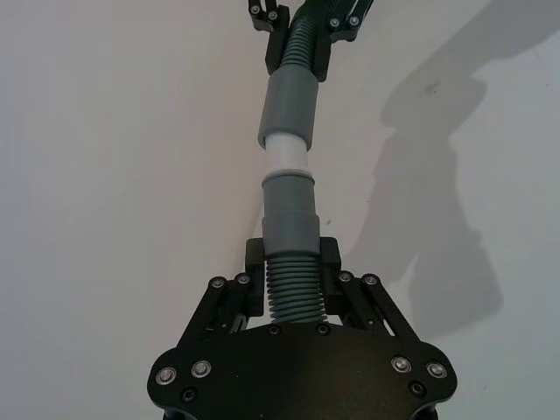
Checking: how far is pixel (95, 143) from my camera right now (inches)?
Answer:
17
Need depth of pixel (285, 34) from the camera. I need it in inches.
Answer:
7
In this image, which is closer: pixel (507, 89) or pixel (192, 276)?
Answer:
pixel (507, 89)
